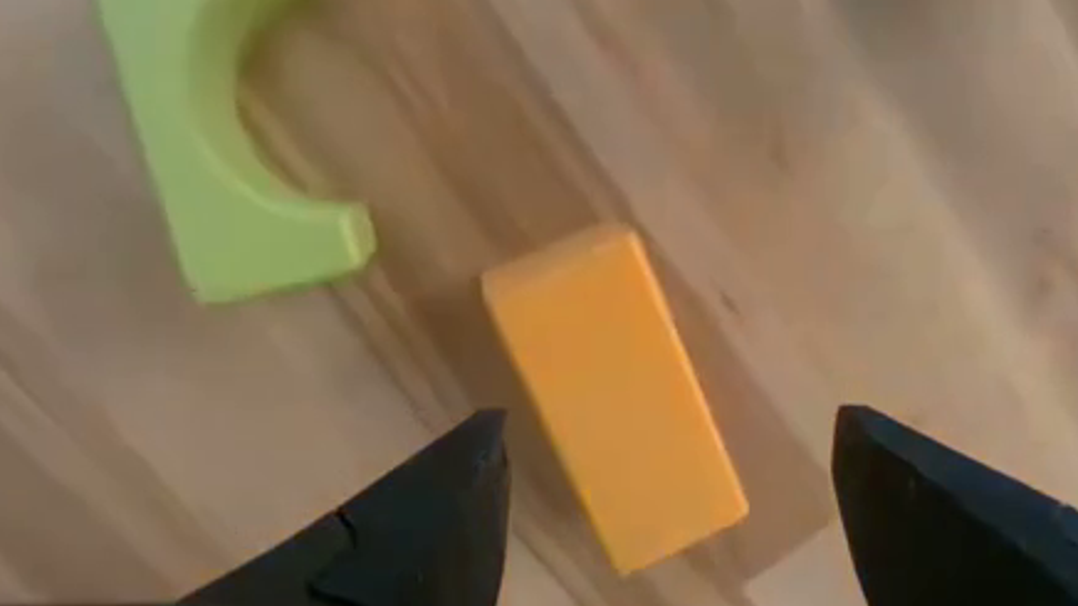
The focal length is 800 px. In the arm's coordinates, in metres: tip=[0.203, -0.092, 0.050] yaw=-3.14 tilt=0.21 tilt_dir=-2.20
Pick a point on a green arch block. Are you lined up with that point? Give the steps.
Green arch block: pixel (223, 100)
Spot straight below the gripper: (644, 376)
Offset right in the image ≈ -0.070 m
Offset up in the image ≈ 0.046 m
Image right, in the arm's axes = (cos(yaw), sin(yaw)) = (cos(-3.14), sin(-3.14)) = (-1.000, -0.002)
Image up, in the arm's axes = (-sin(yaw), cos(yaw)) = (0.002, -1.000)
Move = offset right × image right + offset up × image up = -0.070 × (-1.000, -0.002) + 0.046 × (0.002, -1.000) = (0.070, -0.046) m
New position = tip + move = (0.203, -0.092) + (0.070, -0.046) = (0.273, -0.138) m
Distance to move = √(0.070² + (-0.046)²) = 0.084 m
Lined up (within 0.02 m)? 0.084 ≥ 0.02, so no
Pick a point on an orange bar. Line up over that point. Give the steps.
Orange bar: pixel (611, 394)
Spot straight below the gripper: (644, 376)
Offset right in the image ≈ -0.006 m
Offset up in the image ≈ -0.003 m
Image right, in the arm's axes = (cos(yaw), sin(yaw)) = (cos(-3.14), sin(-3.14)) = (-1.000, -0.002)
Image up, in the arm's axes = (-sin(yaw), cos(yaw)) = (0.002, -1.000)
Move = offset right × image right + offset up × image up = -0.006 × (-1.000, -0.002) + (-0.003) × (0.002, -1.000) = (0.006, 0.003) m
New position = tip + move = (0.203, -0.092) + (0.006, 0.003) = (0.209, -0.089) m
Distance to move = √(0.006² + 0.003²) = 0.007 m
Lined up to begin with (within 0.02 m)? 0.007 < 0.02, so yes
